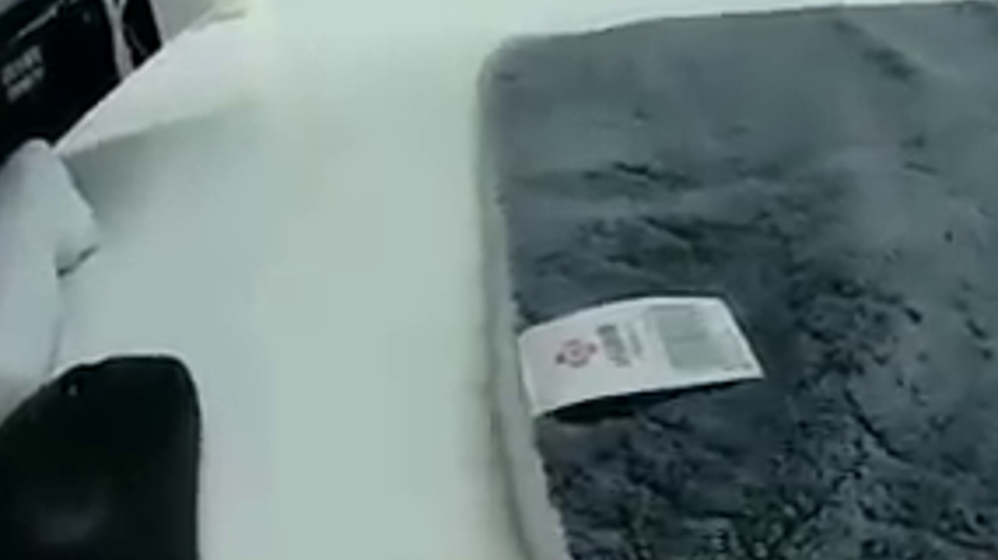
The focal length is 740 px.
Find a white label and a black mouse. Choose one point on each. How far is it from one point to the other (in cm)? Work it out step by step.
White label: pixel (625, 348), depth ≈ 17.3 cm
Black mouse: pixel (71, 516), depth ≈ 11.5 cm
Difference across the image ≈ 11.4 cm
Depth difference = 17.3 − 11.5 = 5.8 cm
Straight-line distance = √(difference across the image² + depth difference²) = √(11.4² + 5.8²) = 12.8 cm
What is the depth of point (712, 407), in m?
0.155
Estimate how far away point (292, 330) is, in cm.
20.2
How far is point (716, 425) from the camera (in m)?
0.151
